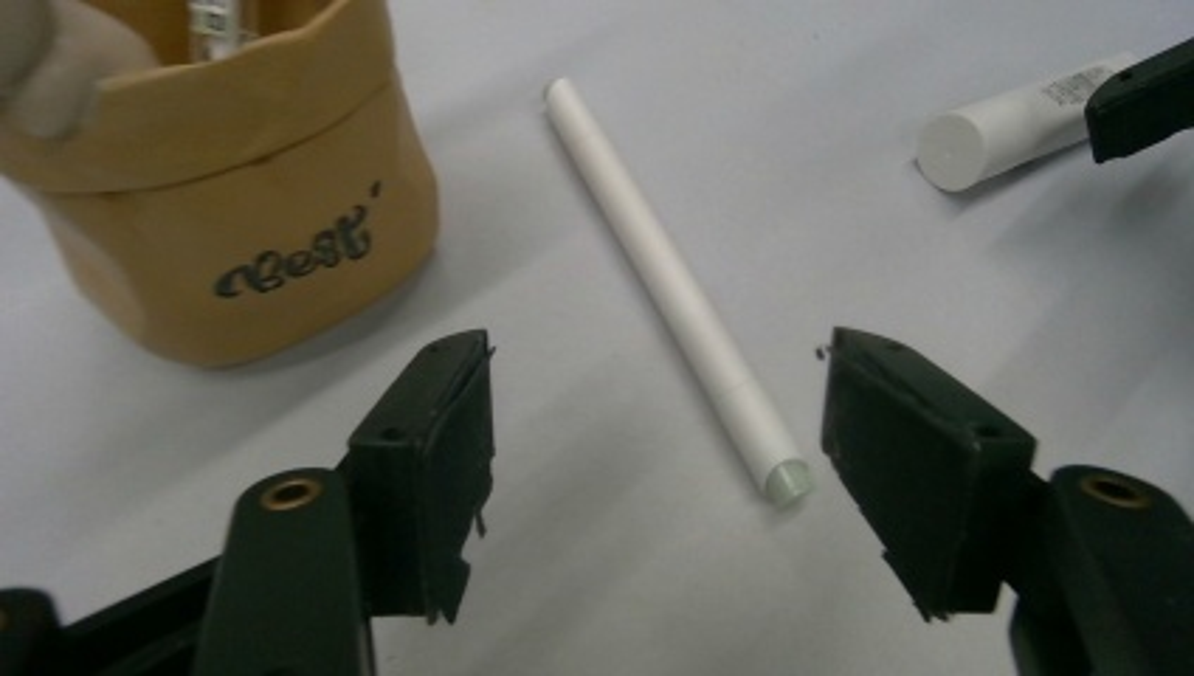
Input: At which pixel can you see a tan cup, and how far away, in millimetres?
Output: (232, 198), 110 mm
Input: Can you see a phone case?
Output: no
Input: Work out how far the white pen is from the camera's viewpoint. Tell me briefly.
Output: About 160 mm from the camera.
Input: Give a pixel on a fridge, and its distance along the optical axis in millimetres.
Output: I can't answer that: there isn't a fridge in the photo.
